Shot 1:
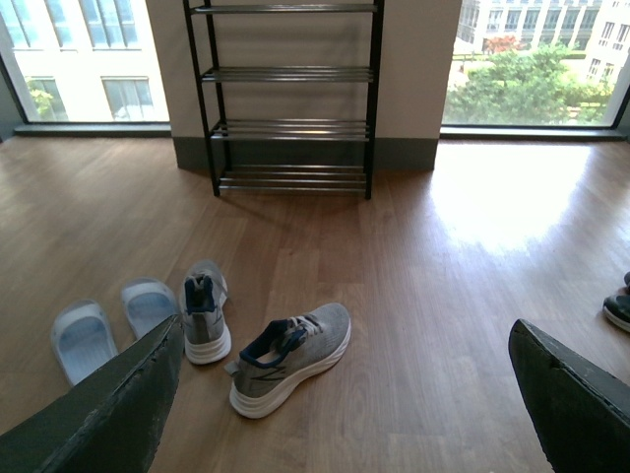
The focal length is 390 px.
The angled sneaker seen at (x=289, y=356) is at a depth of sixty-three centimetres.
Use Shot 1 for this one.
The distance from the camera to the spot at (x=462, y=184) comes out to one hundred thirty-one centimetres.
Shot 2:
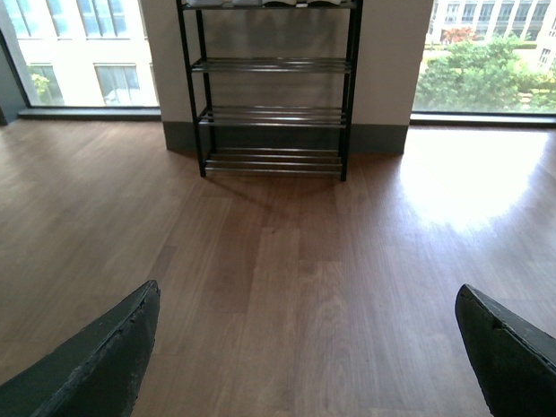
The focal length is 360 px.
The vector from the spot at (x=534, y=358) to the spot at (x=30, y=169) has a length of one hundred fifty-eight centimetres.
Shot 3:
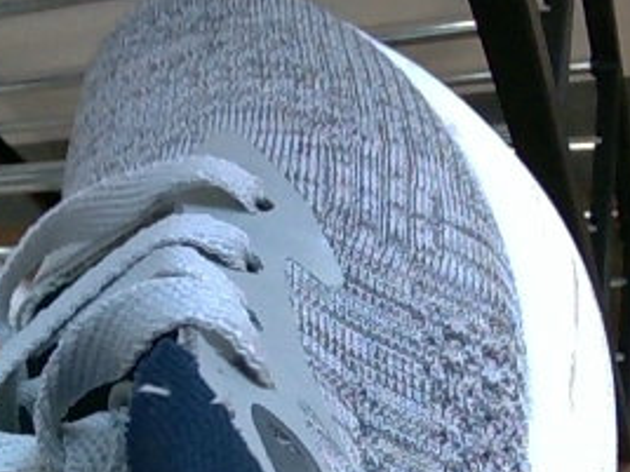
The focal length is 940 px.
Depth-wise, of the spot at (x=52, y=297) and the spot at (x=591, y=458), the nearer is the spot at (x=52, y=297).
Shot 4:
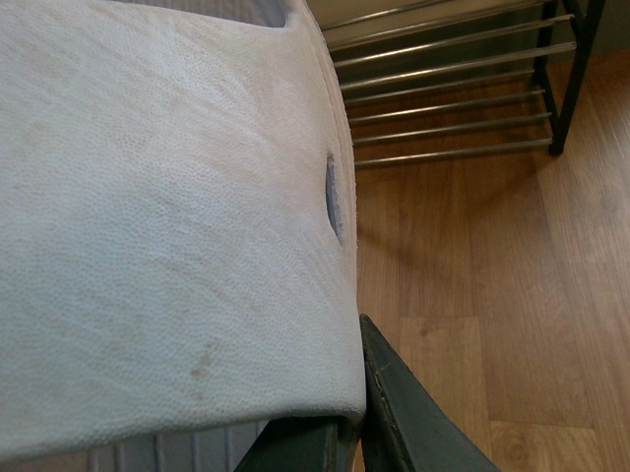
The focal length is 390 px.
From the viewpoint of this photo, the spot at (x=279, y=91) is eight centimetres away.
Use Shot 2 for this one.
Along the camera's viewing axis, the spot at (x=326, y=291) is seventy-nine centimetres out.
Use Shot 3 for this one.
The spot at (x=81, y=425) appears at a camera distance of nine centimetres.
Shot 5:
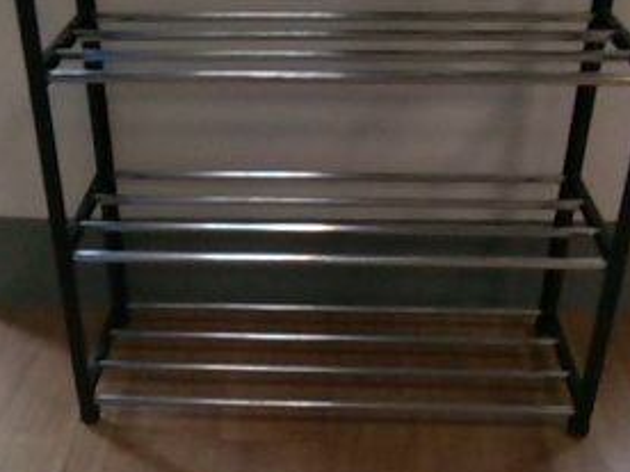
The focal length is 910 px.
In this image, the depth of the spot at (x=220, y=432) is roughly ninety centimetres.
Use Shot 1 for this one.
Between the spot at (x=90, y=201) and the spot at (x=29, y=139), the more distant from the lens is the spot at (x=29, y=139).
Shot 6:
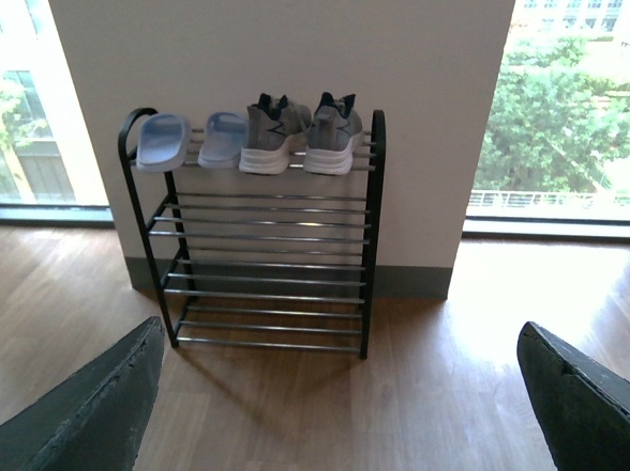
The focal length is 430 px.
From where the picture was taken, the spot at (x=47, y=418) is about seven centimetres away.
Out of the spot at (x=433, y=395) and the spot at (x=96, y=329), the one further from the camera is the spot at (x=96, y=329).
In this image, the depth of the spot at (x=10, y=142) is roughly one hundred forty-five centimetres.
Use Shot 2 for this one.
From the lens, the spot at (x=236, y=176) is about one hundred twenty-five centimetres away.
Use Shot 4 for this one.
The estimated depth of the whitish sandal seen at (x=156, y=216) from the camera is six centimetres.
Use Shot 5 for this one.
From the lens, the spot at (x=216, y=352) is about one hundred three centimetres away.
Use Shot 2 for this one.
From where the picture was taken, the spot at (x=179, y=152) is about one hundred forty-two centimetres away.
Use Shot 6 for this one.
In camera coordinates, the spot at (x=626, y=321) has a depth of one hundred seventeen centimetres.
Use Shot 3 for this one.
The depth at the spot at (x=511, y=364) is fourteen centimetres.
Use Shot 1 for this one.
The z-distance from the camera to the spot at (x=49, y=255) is one hundred centimetres.
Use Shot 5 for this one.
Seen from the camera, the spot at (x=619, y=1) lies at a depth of ninety-five centimetres.
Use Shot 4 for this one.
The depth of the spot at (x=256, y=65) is eight centimetres.
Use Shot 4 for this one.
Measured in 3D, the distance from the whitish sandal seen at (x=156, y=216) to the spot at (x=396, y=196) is sixty-two centimetres.
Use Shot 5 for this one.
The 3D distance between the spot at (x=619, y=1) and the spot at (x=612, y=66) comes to seven centimetres.
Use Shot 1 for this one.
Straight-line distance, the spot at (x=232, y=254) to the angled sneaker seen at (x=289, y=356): forty-two centimetres.
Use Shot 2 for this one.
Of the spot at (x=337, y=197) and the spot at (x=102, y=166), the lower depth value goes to the spot at (x=337, y=197).
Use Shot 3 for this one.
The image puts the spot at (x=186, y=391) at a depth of eight centimetres.
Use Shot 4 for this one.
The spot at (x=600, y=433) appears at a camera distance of forty-two centimetres.
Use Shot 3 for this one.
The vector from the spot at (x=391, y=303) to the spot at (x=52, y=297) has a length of five centimetres.
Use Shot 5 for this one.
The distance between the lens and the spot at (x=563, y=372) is ninety-eight centimetres.
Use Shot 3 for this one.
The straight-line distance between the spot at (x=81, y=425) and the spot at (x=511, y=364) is seven centimetres.
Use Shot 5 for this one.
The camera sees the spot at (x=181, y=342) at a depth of one hundred five centimetres.
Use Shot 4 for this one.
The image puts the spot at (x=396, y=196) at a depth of sixty-six centimetres.
